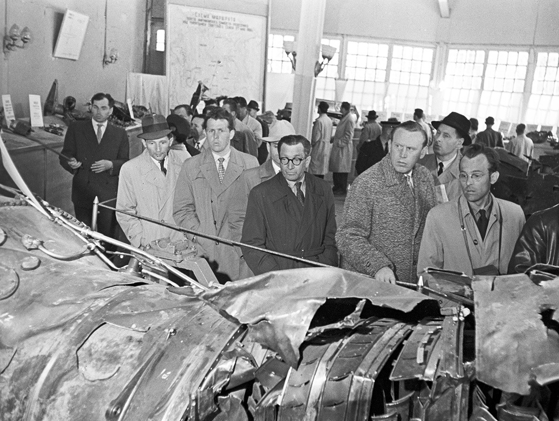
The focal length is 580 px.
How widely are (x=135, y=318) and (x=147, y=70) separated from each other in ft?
29.8

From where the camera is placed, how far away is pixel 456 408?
144 cm

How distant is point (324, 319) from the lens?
6.18 feet

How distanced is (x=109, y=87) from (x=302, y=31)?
293 cm

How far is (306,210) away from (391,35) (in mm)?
12433

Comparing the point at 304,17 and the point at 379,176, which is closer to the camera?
the point at 379,176

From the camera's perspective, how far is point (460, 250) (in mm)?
2770

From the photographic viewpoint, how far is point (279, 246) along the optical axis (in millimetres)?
3153

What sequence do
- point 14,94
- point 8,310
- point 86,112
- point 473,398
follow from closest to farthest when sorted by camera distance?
point 473,398
point 8,310
point 14,94
point 86,112

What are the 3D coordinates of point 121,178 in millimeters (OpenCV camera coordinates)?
(-1038, -209, 3833)

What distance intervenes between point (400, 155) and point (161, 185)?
1.81 metres

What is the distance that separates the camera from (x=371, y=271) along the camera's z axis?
8.68 ft

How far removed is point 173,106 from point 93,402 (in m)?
9.59

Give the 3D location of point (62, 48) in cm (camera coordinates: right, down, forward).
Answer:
(-224, -168, 600)

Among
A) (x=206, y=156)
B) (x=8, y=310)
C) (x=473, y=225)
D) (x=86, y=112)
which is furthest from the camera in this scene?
(x=86, y=112)

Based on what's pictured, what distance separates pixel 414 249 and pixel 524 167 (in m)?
4.87

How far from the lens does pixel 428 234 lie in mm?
2792

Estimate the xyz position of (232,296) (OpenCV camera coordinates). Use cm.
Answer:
(-14, 26, 175)

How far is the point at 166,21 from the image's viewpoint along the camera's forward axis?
33.5 ft

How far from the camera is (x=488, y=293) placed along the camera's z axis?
1681 mm

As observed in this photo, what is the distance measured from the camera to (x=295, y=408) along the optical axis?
1.54m

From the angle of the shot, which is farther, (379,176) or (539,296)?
(379,176)

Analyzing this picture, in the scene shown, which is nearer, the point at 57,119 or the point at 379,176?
the point at 379,176
